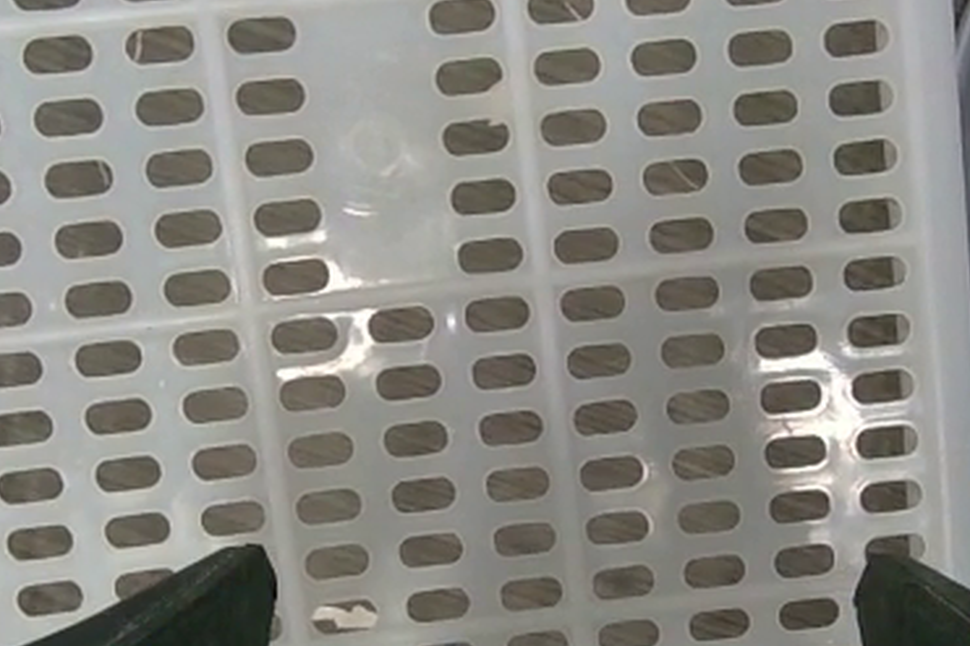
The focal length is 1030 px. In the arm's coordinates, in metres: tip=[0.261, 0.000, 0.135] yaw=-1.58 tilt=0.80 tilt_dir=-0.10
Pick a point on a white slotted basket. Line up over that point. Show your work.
White slotted basket: pixel (437, 205)
Spot straight below the gripper: (549, 542)
Error right in the picture: about -0.018 m
Error up in the picture: about 0.056 m
Picture right, in the arm's axes = (cos(yaw), sin(yaw)) = (cos(-1.58), sin(-1.58)) = (-0.009, -1.000)
Picture up, in the arm's axes = (-sin(yaw), cos(yaw)) = (1.000, -0.009)
Move = error right * picture right + error up * picture up = -0.018 * (-0.009, -1.000) + 0.056 * (1.000, -0.009) = (0.056, 0.017) m
New position = tip + move = (0.261, 0.000) + (0.056, 0.017) = (0.317, 0.017) m
Length of the move = sqrt(0.056^2 + 0.017^2) = 0.059 m
Lined up already (within 0.02 m)? 0.059 >= 0.02, so no
